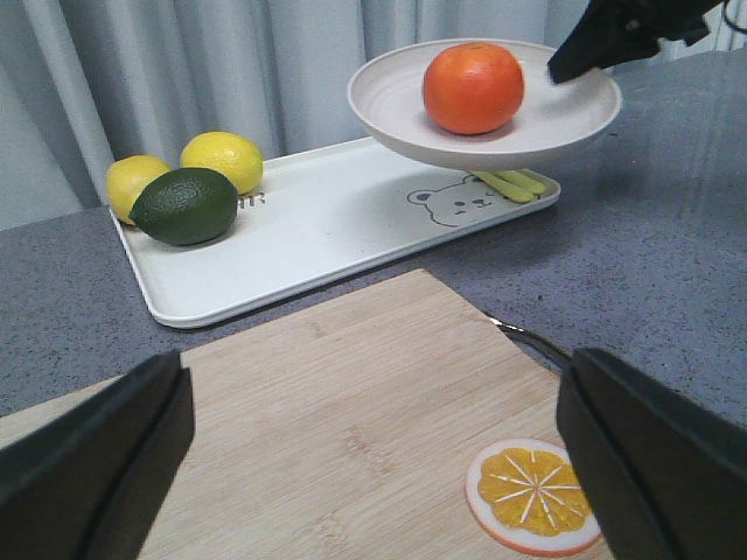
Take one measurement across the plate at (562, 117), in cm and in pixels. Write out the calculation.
Physical span: about 19.3 cm
Opposite edges: (350, 104), (621, 104)
Span in the image = 621 - 350 = 271 px
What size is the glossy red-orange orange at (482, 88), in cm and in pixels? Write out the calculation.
Physical span: about 6.9 cm
Opposite edges: (423, 88), (523, 88)
Span in the image = 523 - 423 = 100 px
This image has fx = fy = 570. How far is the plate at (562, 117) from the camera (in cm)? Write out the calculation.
Depth = focal length * physical span / span in the image = 570 * 19.3 / 271 = 40.6 cm
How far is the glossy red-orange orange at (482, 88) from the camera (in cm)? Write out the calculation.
Depth = focal length * physical span / span in the image = 570 * 6.9 / 100 = 39.3 cm
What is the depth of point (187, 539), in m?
0.241
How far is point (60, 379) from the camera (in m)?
0.355
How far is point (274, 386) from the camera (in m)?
0.318
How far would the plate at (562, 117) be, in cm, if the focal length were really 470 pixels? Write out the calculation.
Depth = focal length * physical span / span in the image = 470 * 19.3 / 271 = 33.5 cm
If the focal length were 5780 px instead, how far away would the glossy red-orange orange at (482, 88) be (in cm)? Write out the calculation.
Depth = focal length * physical span / span in the image = 5780 * 6.9 / 100 = 398.8 cm
